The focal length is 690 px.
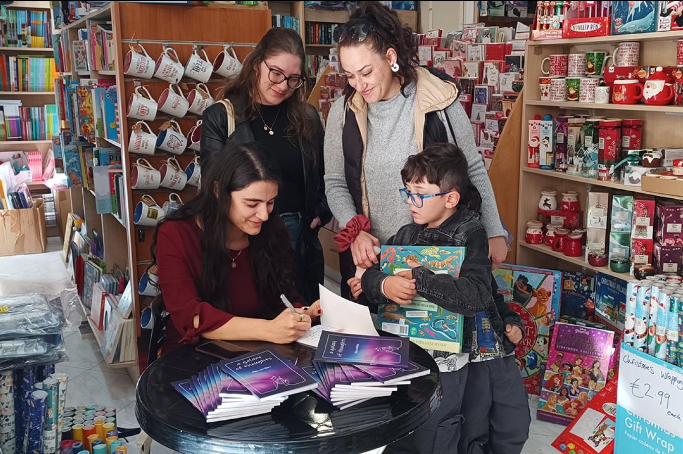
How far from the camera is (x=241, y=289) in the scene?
6.82 ft

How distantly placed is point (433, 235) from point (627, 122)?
1.43m

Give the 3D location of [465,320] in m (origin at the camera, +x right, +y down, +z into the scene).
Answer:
(0.37, 0.28, 2.05)

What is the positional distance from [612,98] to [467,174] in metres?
1.22

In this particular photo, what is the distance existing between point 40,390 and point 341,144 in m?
1.18

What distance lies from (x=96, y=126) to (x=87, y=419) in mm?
2013

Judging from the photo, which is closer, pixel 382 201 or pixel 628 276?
pixel 382 201

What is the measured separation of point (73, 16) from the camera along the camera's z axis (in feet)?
13.2

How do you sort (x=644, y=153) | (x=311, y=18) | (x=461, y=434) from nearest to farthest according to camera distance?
(x=461, y=434) < (x=644, y=153) < (x=311, y=18)

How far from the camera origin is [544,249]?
3.37 m

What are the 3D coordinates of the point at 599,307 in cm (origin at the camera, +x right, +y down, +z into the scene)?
(121, 38, 325)

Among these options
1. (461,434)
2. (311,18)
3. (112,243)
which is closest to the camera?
(461,434)

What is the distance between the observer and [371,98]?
212cm

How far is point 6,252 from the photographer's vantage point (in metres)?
6.11

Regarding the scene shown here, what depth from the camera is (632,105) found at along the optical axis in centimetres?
284

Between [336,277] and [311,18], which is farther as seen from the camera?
[311,18]

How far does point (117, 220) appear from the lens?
3668 mm

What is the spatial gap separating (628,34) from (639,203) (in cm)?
69

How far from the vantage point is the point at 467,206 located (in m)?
2.16

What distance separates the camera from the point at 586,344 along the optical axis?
3.01m

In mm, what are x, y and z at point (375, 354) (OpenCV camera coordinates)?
(77, 292, 1588)

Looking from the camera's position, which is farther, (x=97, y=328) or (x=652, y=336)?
(x=97, y=328)

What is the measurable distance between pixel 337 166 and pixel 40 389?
1154 mm
